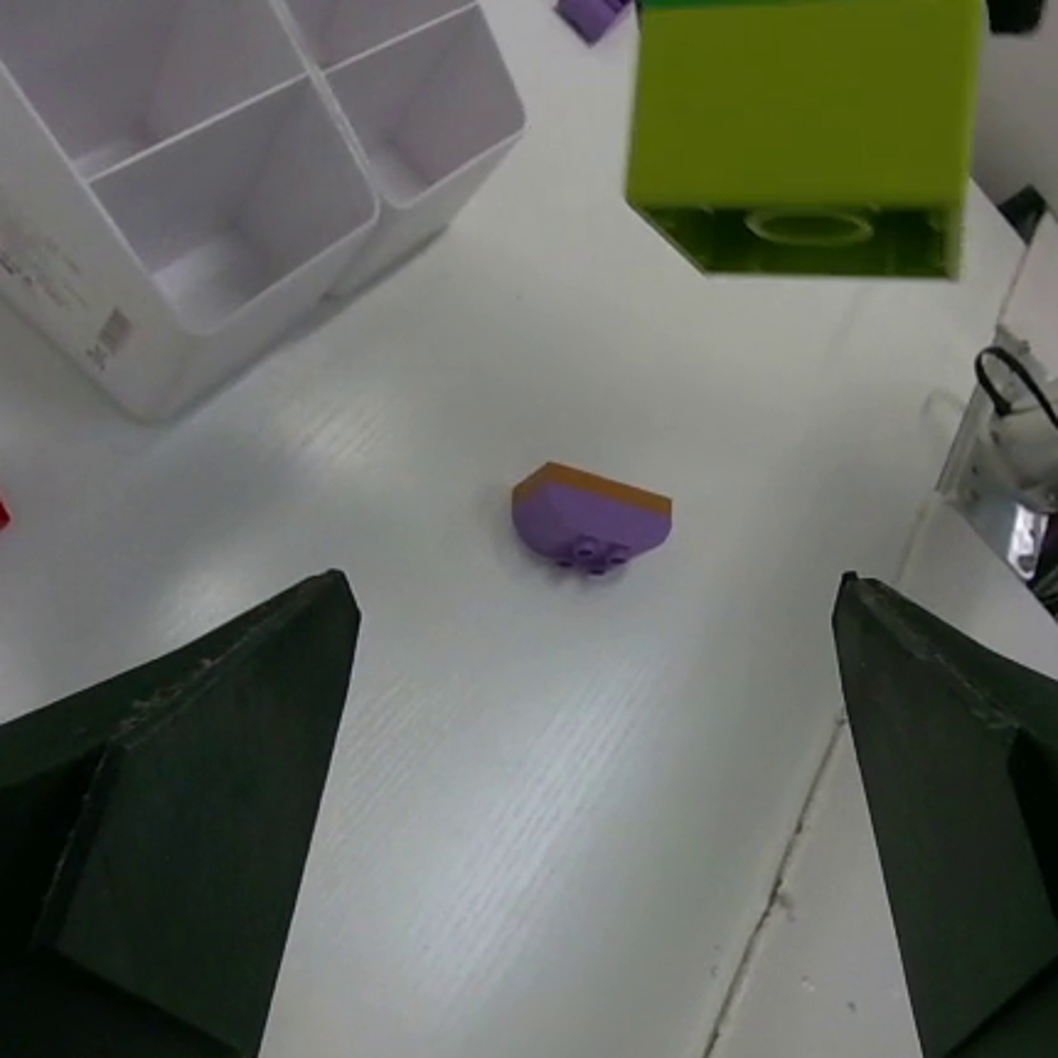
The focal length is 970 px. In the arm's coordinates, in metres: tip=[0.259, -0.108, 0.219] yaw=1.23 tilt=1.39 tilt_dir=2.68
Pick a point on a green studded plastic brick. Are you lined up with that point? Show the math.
Green studded plastic brick: at (803, 126)
Spot straight below the gripper: (259, 811)
Gap right in the image ≈ -0.022 m (as if seen from straight overhead; perspective puts the point's pixel right of the landing spot)
Gap up in the image ≈ 0.017 m
Image right, in the arm's axes = (cos(yaw), sin(yaw)) = (cos(1.23), sin(1.23)) = (0.334, 0.942)
Image up, in the arm's axes = (-sin(yaw), cos(yaw)) = (-0.942, 0.334)
Move = gap right * image right + gap up * image up = -0.022 * (0.334, 0.942) + 0.017 * (-0.942, 0.334) = (-0.023, -0.015) m
New position = tip + move = (0.259, -0.108) + (-0.023, -0.015) = (0.236, -0.123) m
Distance to move = sqrt((-0.023)^2 + (-0.015)^2) = 0.027 m
Lined up (within 0.02 m)? 0.027 >= 0.02, so no
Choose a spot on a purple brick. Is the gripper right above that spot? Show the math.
Purple brick: at (594, 532)
Spot straight below the gripper: (259, 811)
Gap right in the image ≈ 0.110 m
Gap up in the image ≈ 0.117 m
Image right, in the arm's axes = (cos(yaw), sin(yaw)) = (cos(1.23), sin(1.23)) = (0.334, 0.942)
Image up, in the arm's axes = (-sin(yaw), cos(yaw)) = (-0.942, 0.334)
Move = gap right * image right + gap up * image up = 0.110 * (0.334, 0.942) + 0.117 * (-0.942, 0.334) = (-0.073, 0.143) m
New position = tip + move = (0.259, -0.108) + (-0.073, 0.143) = (0.186, 0.035) m
Distance to move = sqrt((-0.073)^2 + 0.143^2) = 0.161 m
Lined up (within 0.02 m)? 0.161 >= 0.02, so no
